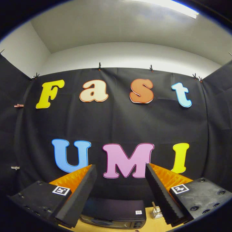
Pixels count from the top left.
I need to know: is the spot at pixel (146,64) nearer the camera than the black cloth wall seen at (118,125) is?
no
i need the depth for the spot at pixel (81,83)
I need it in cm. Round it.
The spot at pixel (81,83) sits about 82 centimetres away.
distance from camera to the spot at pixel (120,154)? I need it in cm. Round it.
Its depth is about 63 centimetres.
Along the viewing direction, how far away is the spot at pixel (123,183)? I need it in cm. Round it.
Estimated at 56 centimetres.
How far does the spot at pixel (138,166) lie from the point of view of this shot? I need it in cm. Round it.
60 centimetres or so.
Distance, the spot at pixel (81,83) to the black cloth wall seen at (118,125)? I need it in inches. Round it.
Best guess: 21 inches.
